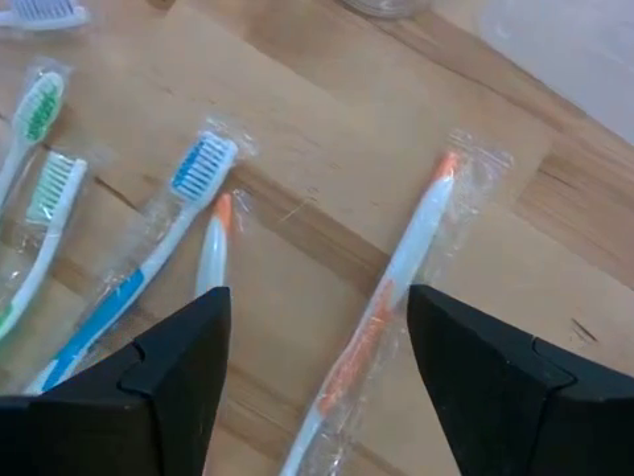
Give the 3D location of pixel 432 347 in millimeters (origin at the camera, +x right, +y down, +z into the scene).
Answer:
(25, 24, 95)

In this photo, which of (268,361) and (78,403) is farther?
(268,361)

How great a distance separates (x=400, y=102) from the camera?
18.6 cm

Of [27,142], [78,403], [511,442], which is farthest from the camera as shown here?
[27,142]

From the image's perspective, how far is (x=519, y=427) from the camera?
68 mm

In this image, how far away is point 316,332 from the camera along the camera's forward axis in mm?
180

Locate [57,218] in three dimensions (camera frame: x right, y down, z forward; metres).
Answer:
(-0.111, -0.008, 0.175)

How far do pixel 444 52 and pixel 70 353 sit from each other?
20.3 cm

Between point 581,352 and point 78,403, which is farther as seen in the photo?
point 581,352

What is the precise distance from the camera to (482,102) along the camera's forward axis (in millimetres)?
188

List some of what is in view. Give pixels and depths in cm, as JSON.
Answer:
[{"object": "orange-accented toothbrush", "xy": [398, 286], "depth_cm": 18.2}]

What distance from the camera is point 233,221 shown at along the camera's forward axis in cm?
18.0

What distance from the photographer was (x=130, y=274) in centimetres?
17.7

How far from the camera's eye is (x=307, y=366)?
0.586ft

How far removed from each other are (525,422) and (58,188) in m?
0.18

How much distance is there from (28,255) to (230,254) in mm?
88

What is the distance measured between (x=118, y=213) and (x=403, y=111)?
0.13 metres

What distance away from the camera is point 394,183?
0.18 metres
